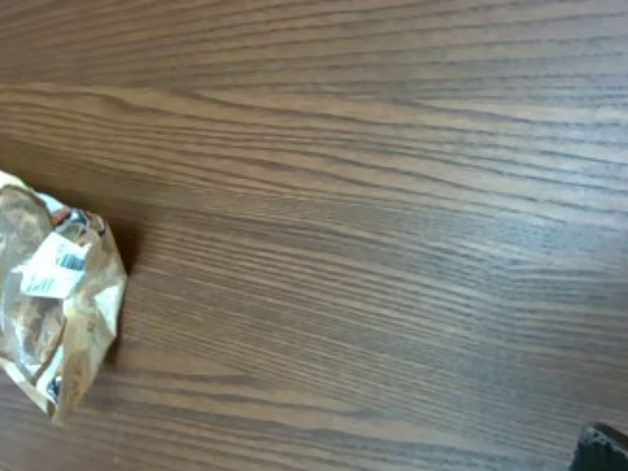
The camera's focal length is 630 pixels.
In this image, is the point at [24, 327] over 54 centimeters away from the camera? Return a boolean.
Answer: False
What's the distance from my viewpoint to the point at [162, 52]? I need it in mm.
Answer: That's 391 millimeters.
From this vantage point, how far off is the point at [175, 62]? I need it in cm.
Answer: It's about 38.6 centimeters away.
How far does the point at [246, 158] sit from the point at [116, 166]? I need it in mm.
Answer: Roughly 101 millimeters.
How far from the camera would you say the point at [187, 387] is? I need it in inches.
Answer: Around 15.1 inches.
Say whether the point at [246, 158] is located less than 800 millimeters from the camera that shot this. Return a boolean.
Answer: True
